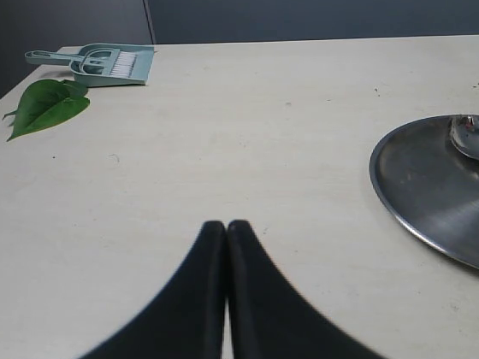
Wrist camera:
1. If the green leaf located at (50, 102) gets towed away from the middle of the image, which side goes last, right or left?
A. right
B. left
A.
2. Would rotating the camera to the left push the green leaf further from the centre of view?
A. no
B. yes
A.
